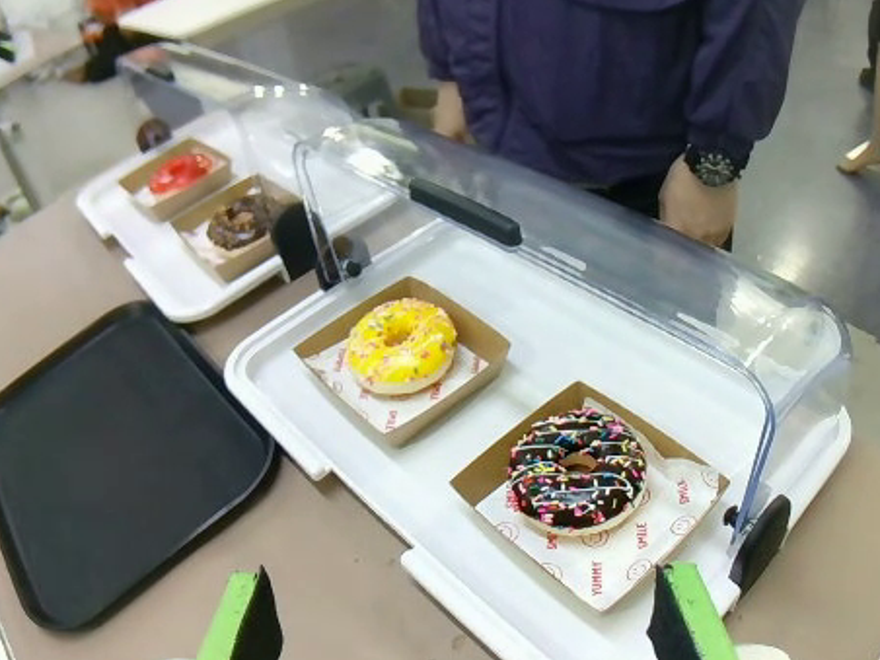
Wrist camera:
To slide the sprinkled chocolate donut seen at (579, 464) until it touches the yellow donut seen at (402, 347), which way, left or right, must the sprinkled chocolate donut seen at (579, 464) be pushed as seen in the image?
left
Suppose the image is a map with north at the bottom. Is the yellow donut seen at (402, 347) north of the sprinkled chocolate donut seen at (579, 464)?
no
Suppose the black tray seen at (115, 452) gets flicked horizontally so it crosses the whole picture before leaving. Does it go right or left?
right
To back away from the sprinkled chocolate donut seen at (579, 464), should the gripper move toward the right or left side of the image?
left
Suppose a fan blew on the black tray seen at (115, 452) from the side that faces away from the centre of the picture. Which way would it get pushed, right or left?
right
